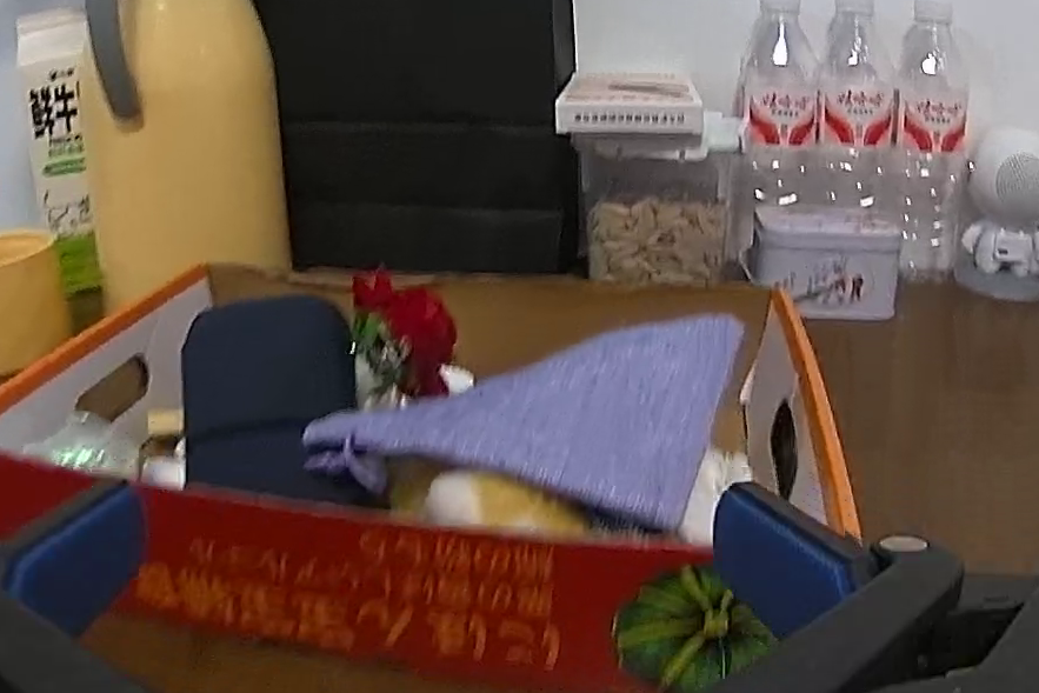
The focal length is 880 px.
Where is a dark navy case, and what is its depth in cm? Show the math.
Position in the image: (261, 386)
Edges: (183, 411), (356, 399)
Span in pixels = √((356 − 183)² + (411 − 399)²) = 173 px
Actual span ≈ 7.0 cm
Depth = focal length × actual span / span in pixels = 880 × 7.0 / 173 = 35.6 cm
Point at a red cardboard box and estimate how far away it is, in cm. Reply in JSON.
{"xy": [385, 610], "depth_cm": 26.2}
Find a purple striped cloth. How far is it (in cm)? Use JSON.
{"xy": [573, 421], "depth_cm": 27.4}
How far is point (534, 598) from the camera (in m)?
0.24
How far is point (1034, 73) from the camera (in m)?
0.58
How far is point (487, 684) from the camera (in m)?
0.26
